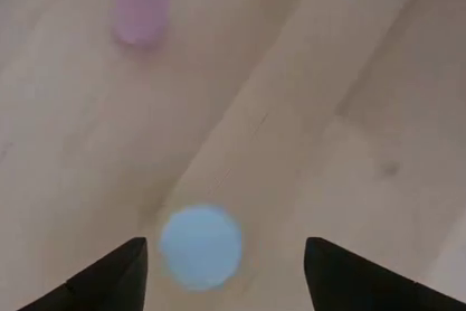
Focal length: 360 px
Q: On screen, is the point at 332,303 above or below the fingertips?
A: Below.
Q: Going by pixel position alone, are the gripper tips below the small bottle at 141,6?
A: Yes.
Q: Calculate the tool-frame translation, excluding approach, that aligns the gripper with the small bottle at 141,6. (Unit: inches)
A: 1.3 in left, then 3.2 in up.
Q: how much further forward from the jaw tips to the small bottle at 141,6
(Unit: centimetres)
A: 9.3 cm.
